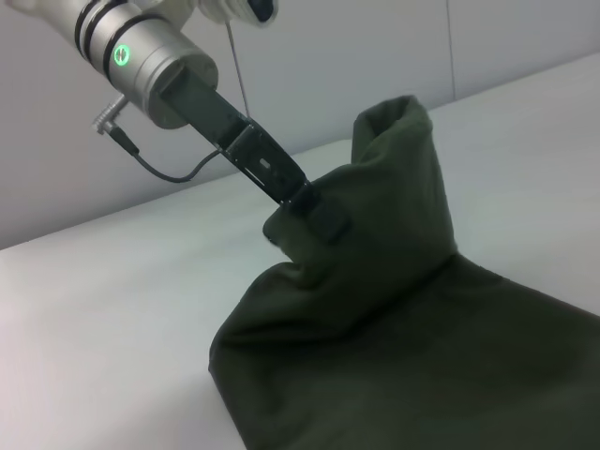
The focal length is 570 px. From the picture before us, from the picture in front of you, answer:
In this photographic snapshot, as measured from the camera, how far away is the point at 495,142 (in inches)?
30.28

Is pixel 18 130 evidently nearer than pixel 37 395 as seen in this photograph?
No

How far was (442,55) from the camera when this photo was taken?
3.209ft

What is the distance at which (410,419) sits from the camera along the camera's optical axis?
339 mm

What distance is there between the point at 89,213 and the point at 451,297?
57.9 centimetres

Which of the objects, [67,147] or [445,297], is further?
[67,147]

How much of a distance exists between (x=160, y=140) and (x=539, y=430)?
2.185 ft

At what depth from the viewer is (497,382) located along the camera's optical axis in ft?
1.16

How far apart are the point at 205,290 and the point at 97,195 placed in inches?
14.09

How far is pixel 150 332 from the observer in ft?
1.64

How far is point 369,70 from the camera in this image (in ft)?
3.05

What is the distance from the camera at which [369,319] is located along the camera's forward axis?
17.24 inches

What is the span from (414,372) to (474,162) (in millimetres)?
405

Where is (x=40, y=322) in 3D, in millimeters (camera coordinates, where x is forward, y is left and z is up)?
(556, 256, -93)

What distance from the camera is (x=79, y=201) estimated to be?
816mm

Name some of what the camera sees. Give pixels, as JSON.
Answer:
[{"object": "raised cloth", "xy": [403, 160]}]

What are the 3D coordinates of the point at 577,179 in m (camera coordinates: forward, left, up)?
(0.602, -0.285, 0.050)

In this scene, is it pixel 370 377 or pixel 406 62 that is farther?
pixel 406 62
